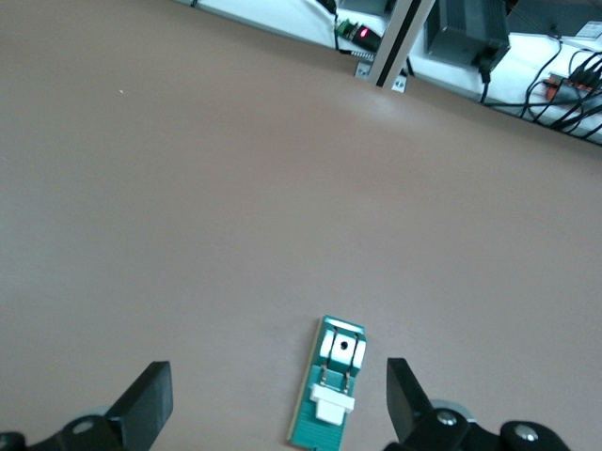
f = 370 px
Q1. Verify: the spot at (167, 379) has smaller depth from the camera than the switch at pixel (329, 381). Return a boolean.
A1. true

Q2. How far apart, point to point, are the spot at (513, 27) and the spot at (167, 379)?
A2. about 77.8 centimeters

Q3. Of the spot at (513, 27) and the spot at (398, 72), which has the smaller depth?
A3. the spot at (398, 72)

Q4. Please identify which of the spot at (29, 69) and the spot at (507, 27) is nearest the camera.
A4. the spot at (29, 69)

Q5. What's the z-distance of the spot at (8, 148) from the camera?
A5. about 41.0 centimeters

Q6. how far away is the spot at (187, 222) from the camera in this shot
A6. about 41.0 centimeters

Q7. Not the pixel distance, the real one: how far is the switch at pixel (329, 381) from the spot at (29, 69)?
A7. about 51.9 centimeters

